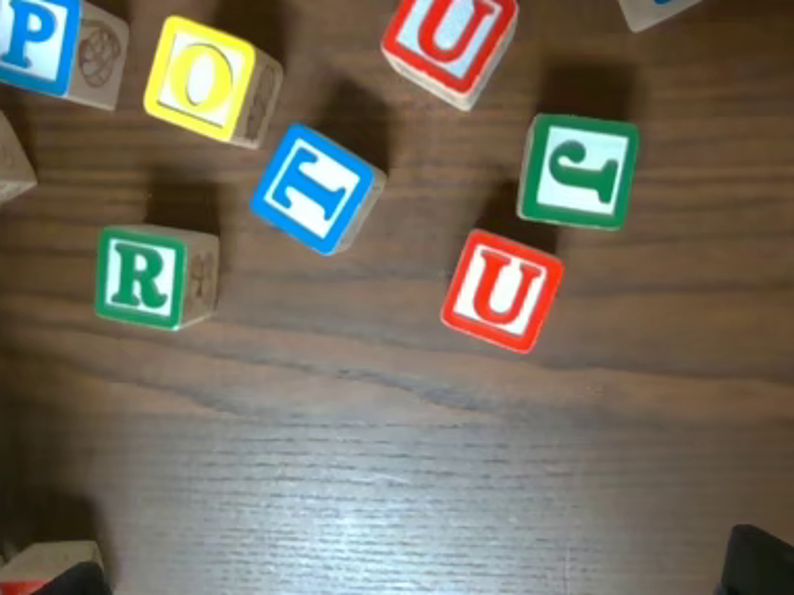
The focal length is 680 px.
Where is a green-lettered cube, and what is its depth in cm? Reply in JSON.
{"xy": [580, 152], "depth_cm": 19.5}
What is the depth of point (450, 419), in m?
0.248
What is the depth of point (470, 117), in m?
0.225
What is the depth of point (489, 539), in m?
0.256
